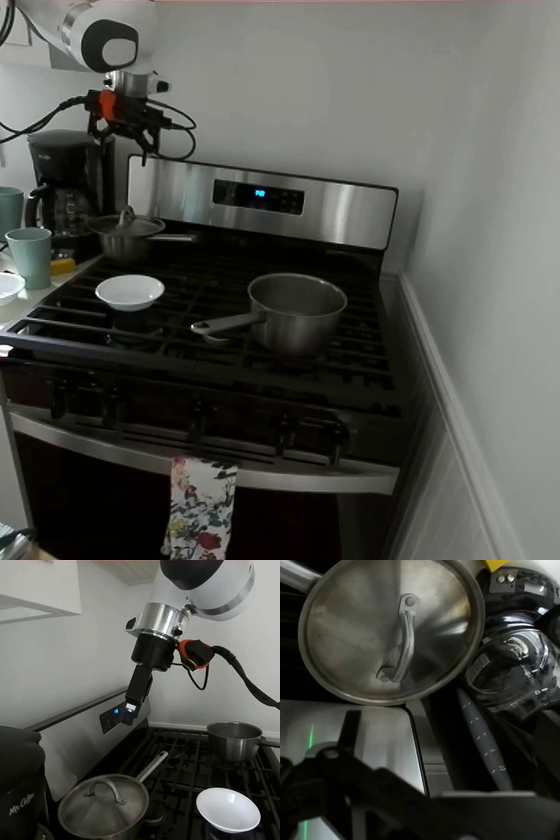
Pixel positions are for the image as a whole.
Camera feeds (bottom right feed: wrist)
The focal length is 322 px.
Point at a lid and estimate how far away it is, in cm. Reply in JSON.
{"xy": [369, 630], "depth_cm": 31.6}
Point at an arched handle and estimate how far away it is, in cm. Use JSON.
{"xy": [408, 645], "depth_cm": 29.7}
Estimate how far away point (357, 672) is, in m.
0.351
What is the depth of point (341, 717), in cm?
36.8
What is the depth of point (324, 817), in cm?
11.6
